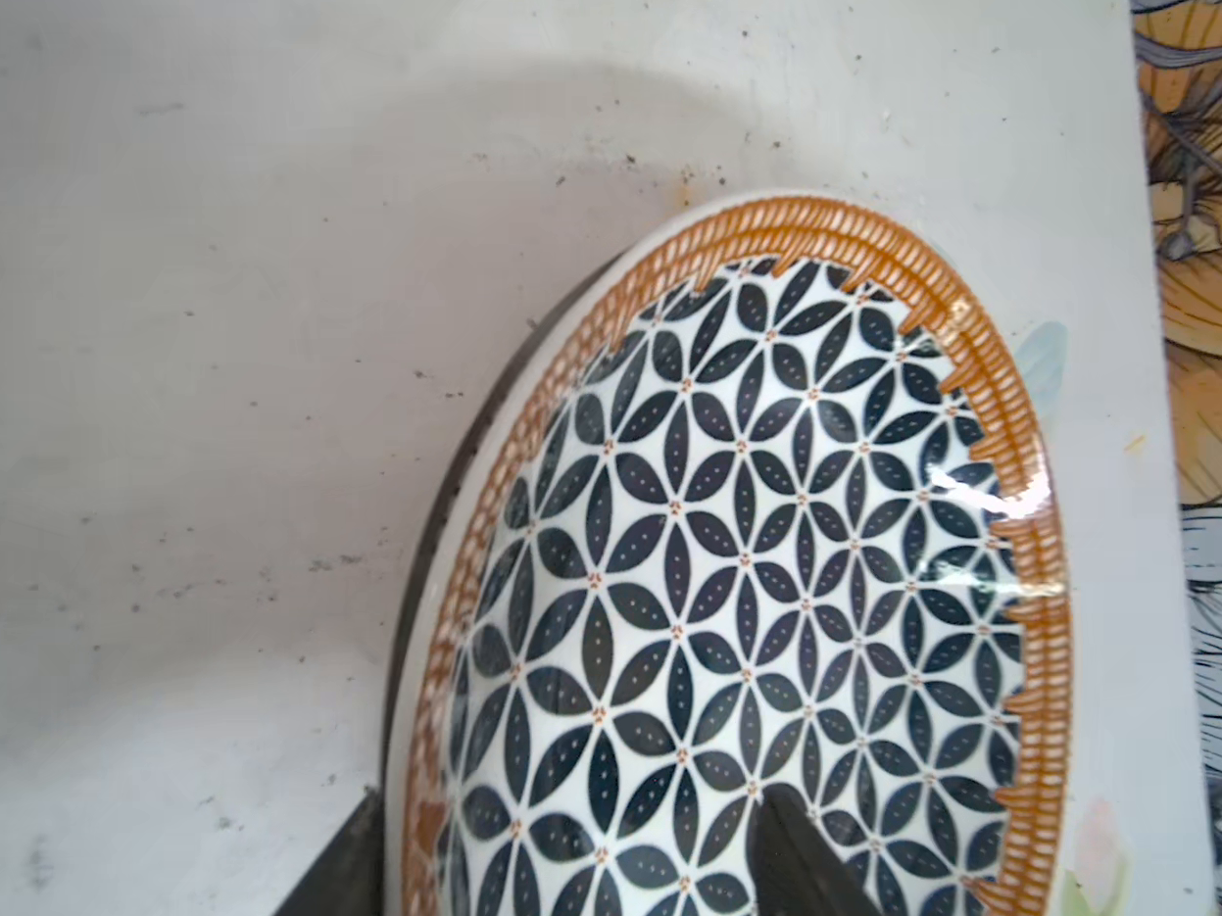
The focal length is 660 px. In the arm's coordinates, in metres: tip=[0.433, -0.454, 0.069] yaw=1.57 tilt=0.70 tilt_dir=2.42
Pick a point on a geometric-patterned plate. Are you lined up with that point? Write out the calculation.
Geometric-patterned plate: at (743, 588)
Where the gripper would land, going straight down: (483, 739)
Gap right in the picture: about 0.073 m
Gap up in the picture: about 0.022 m
Picture right, in the arm's axes = (cos(yaw), sin(yaw)) = (cos(1.57), sin(1.57)) = (0.001, 1.000)
Picture up, in the arm's axes = (-sin(yaw), cos(yaw)) = (-1.000, 0.001)
Move = gap right * picture right + gap up * picture up = 0.073 * (0.001, 1.000) + 0.022 * (-1.000, 0.001) = (-0.022, 0.073) m
Goal = tip + move = (0.433, -0.454) + (-0.022, 0.073) = (0.411, -0.381) m
Distance to move = sqrt((-0.022)^2 + 0.073^2) = 0.076 m
Lined up (within 0.02 m)? 0.076 >= 0.02, so no
